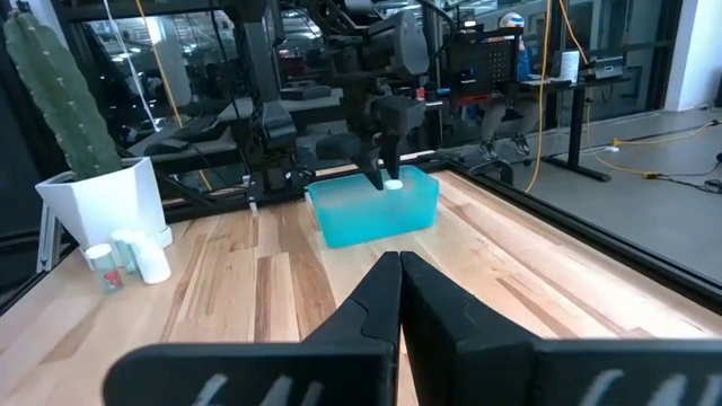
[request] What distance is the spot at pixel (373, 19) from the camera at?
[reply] Approximately 18.8 in
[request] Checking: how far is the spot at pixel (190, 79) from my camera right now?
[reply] Approximately 131.7 in
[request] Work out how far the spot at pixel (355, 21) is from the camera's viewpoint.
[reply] Approximately 18.8 in
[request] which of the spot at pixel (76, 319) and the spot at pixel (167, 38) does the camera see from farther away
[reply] The spot at pixel (167, 38)
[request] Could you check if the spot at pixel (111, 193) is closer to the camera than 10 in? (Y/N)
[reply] N
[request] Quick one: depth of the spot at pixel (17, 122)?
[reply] Approximately 22.1 in
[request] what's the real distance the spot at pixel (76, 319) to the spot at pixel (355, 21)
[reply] Approximately 19.5 in
